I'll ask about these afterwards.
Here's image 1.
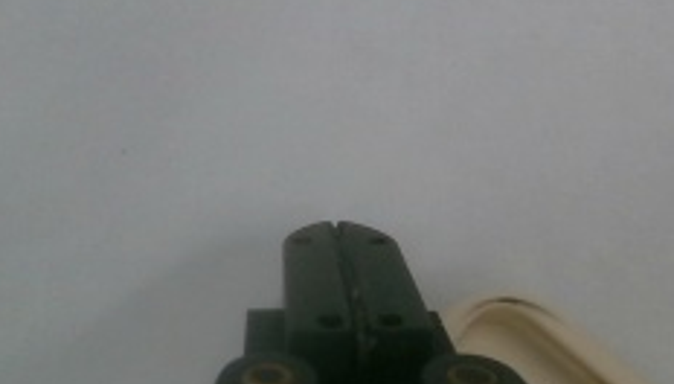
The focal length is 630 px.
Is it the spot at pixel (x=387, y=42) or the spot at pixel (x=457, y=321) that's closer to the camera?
the spot at pixel (x=457, y=321)
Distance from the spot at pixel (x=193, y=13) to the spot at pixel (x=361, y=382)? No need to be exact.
about 9 cm
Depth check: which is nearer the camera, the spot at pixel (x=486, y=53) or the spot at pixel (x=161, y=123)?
the spot at pixel (x=161, y=123)
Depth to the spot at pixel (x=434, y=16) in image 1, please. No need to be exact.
about 14 cm
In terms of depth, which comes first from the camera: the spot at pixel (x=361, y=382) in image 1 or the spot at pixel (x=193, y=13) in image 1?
the spot at pixel (x=361, y=382) in image 1
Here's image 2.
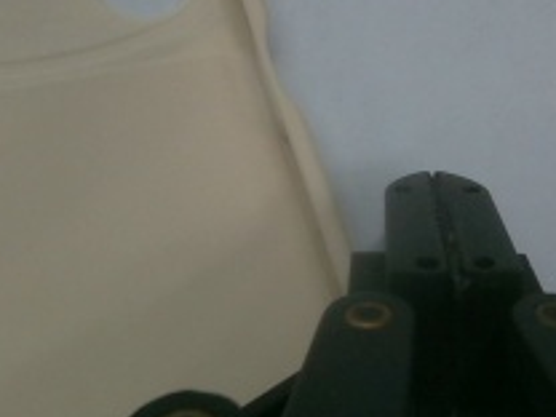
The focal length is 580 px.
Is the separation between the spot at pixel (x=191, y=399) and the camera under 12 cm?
yes
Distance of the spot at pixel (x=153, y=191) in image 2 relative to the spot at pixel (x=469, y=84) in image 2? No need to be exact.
about 8 cm
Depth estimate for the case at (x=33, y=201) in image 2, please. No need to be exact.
about 9 cm
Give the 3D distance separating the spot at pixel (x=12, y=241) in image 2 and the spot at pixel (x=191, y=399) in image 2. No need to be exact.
about 4 cm
